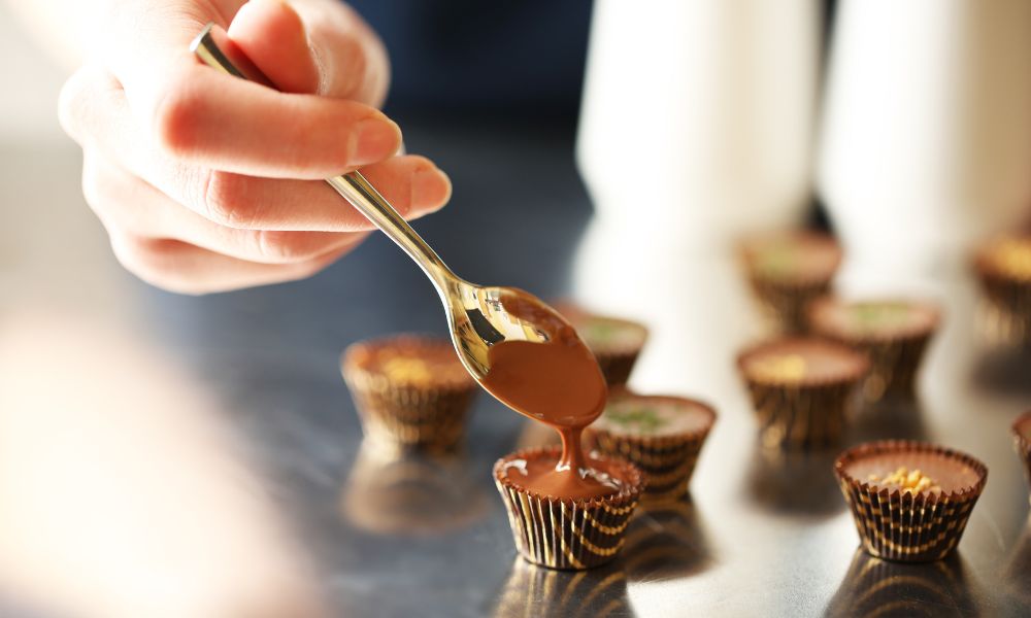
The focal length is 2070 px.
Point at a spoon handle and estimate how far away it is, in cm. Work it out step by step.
Pixel: (338, 182)
Edges: (202, 30), (450, 281)
Size in the image = √((450 - 202)² + (281 - 30)²) = 353 px
Physical size ≈ 7.3 cm
Distance = focal length × physical size / size in the image = 2070 × 7.3 / 353 = 42.8 cm
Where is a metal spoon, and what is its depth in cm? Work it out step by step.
Pixel: (456, 293)
Edges: (202, 33), (542, 342)
Size in the image = √((542 - 202)² + (342 - 33)²) = 459 px
Physical size ≈ 10.0 cm
Distance = focal length × physical size / size in the image = 2070 × 10.0 / 459 = 45.1 cm
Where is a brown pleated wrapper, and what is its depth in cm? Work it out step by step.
Pixel: (907, 509)
Edges: (838, 482), (966, 522)
Size in the image = √((966 - 838)² + (522 - 482)²) = 134 px
Physical size ≈ 2.9 cm
Distance = focal length × physical size / size in the image = 2070 × 2.9 / 134 = 44.8 cm
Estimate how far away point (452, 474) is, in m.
0.52
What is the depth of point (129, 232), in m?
0.48
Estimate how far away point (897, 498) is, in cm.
45.1
